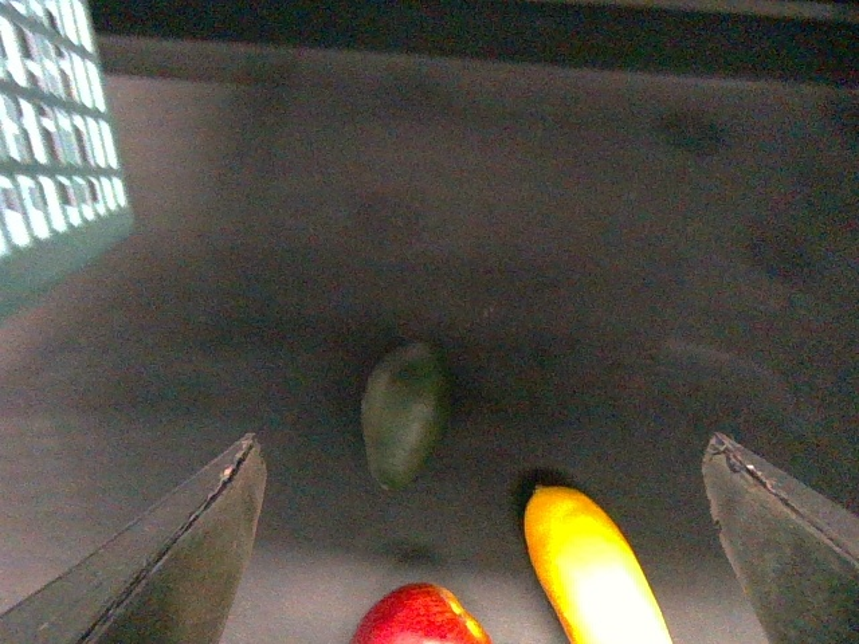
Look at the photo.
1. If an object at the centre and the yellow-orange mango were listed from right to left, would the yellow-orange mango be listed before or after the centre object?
before
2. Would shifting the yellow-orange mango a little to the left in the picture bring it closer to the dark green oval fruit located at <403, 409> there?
yes
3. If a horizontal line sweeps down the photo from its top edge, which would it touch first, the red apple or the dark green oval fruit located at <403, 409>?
the dark green oval fruit
